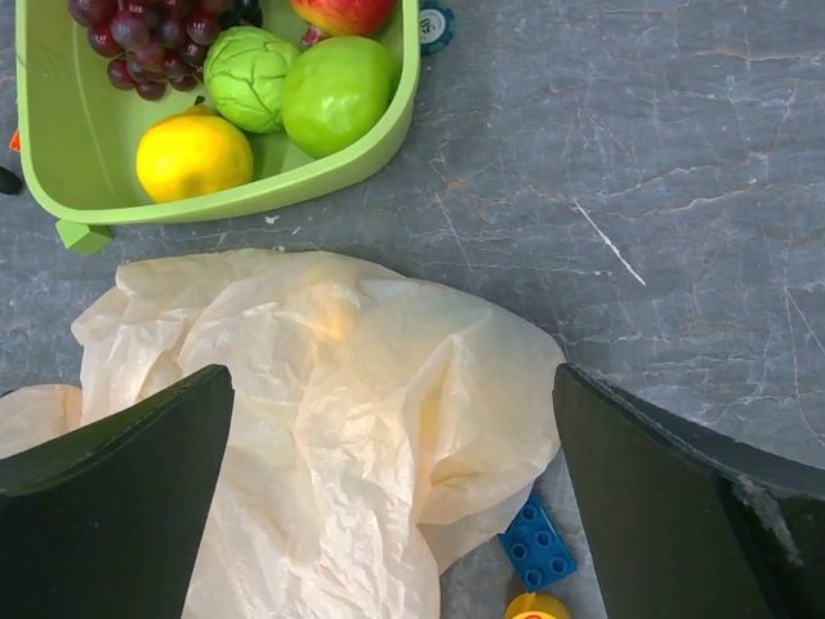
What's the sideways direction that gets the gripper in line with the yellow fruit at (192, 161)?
left
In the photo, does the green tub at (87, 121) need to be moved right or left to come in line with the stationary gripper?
right
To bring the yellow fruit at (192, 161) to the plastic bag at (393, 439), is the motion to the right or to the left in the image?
right
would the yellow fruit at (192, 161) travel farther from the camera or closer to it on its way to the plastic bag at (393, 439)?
closer
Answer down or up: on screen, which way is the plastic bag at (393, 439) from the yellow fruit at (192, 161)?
down
